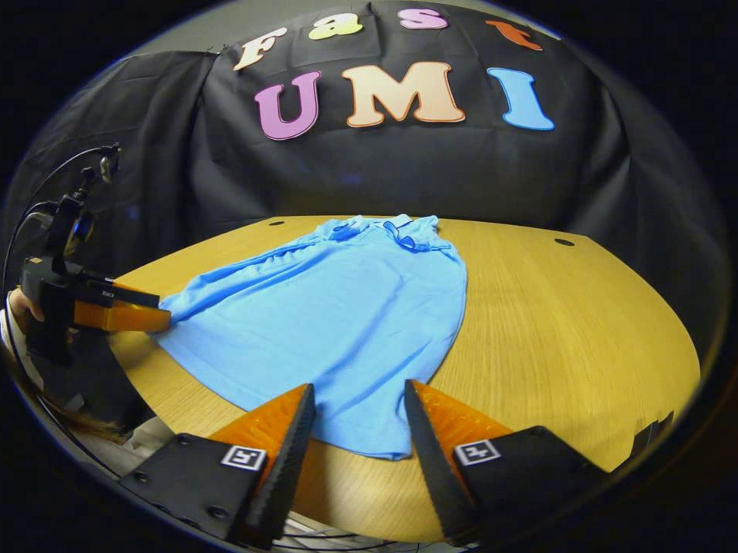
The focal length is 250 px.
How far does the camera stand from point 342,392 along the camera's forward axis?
0.490 feet

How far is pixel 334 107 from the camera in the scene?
2.030 ft

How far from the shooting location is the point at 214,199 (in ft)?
2.84

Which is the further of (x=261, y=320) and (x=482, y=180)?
(x=482, y=180)

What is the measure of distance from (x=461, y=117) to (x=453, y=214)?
0.35m

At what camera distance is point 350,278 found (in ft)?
1.08

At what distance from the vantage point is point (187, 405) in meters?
0.12

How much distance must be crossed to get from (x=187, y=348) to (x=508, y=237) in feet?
2.00

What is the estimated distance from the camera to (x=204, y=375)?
0.15 metres

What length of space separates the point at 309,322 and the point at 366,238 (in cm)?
31.5

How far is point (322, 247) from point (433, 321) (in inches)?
10.86

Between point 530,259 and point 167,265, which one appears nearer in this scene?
point 530,259

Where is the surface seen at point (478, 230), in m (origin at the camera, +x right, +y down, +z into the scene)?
(0.273, -0.132, 0.561)

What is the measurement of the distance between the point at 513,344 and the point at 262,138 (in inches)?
39.08

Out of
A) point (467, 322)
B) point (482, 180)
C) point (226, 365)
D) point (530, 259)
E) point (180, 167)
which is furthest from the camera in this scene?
point (180, 167)

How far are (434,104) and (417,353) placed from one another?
0.77 m

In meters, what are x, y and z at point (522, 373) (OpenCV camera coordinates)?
(0.114, 0.080, 0.143)

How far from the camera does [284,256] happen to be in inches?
16.13

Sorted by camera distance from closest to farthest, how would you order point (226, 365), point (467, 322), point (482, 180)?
1. point (226, 365)
2. point (467, 322)
3. point (482, 180)

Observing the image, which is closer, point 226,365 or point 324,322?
point 226,365

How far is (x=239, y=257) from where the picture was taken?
0.43 metres

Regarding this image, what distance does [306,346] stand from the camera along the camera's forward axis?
0.20 metres

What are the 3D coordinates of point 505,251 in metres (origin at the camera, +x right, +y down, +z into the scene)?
(0.250, -0.053, 0.399)
